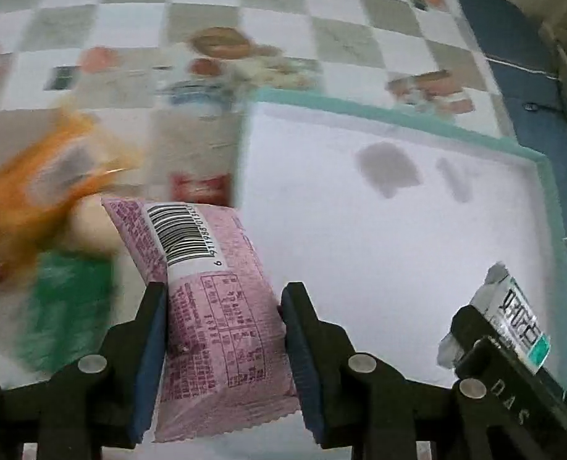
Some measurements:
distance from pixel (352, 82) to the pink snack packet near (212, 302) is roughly 25.7cm
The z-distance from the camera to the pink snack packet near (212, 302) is 10.6cm.
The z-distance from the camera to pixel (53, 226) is 19.3cm.
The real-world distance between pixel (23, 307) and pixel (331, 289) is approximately 19.8cm.
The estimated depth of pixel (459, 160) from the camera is 30.5cm.
